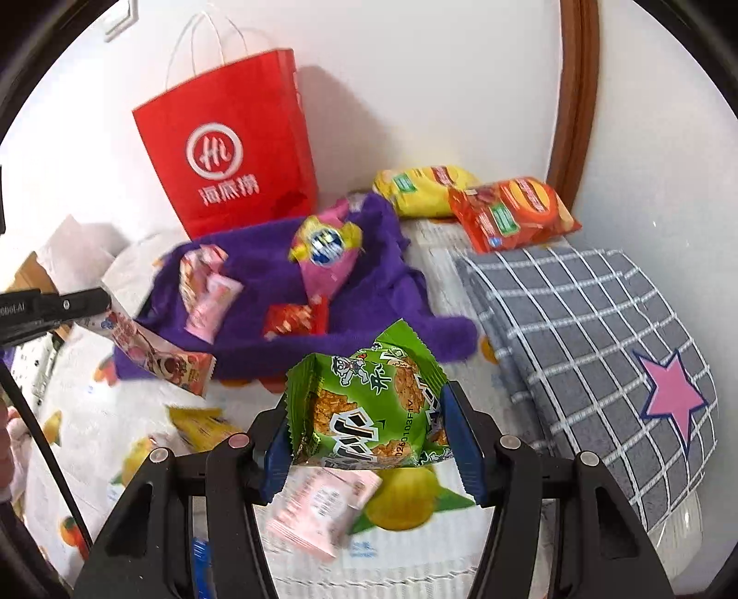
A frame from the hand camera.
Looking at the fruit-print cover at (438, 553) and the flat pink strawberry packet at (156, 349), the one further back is the flat pink strawberry packet.
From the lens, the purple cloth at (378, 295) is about 29.0 centimeters away.
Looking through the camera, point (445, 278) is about 30.8 centimeters away.
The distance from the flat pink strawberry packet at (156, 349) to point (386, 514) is 19.6 centimeters.
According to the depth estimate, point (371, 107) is 37.1 centimeters from the camera.
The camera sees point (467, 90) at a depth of 34.5 centimeters.
